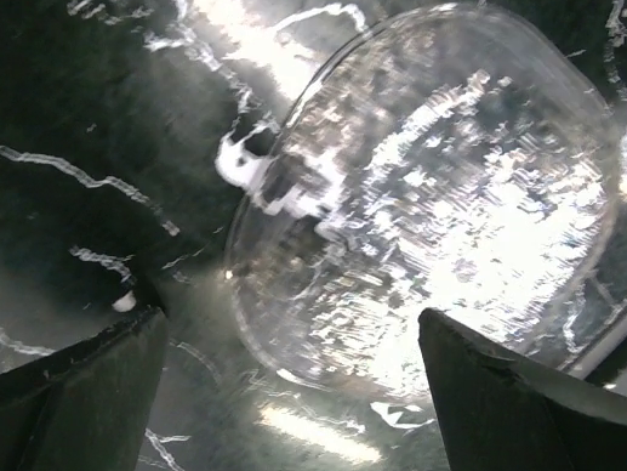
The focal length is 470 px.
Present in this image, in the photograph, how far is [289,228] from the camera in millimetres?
152

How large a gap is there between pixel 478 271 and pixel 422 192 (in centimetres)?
4.7

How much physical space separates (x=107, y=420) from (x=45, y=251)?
0.181 feet

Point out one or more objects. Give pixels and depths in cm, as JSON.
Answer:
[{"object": "bowl", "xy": [442, 203], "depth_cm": 16.8}]

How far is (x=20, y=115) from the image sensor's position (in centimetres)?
11.4

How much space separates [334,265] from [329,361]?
1.67 inches

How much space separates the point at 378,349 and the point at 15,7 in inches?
6.22

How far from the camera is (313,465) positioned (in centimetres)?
20.5

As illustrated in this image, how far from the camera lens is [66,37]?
4.38 inches

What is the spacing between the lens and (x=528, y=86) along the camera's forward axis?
0.160 m

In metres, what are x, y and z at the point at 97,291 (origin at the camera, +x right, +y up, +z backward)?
(-0.065, -0.017, -0.139)

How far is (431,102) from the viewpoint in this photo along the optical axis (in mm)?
151

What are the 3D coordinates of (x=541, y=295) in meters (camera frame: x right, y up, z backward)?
(0.099, -0.026, -0.207)

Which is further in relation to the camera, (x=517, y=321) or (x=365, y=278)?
(x=517, y=321)

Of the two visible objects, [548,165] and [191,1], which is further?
[548,165]

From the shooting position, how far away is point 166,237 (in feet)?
0.458

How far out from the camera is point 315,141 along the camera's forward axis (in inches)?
5.63

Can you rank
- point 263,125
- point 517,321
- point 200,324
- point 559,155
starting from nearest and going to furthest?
point 263,125, point 200,324, point 559,155, point 517,321
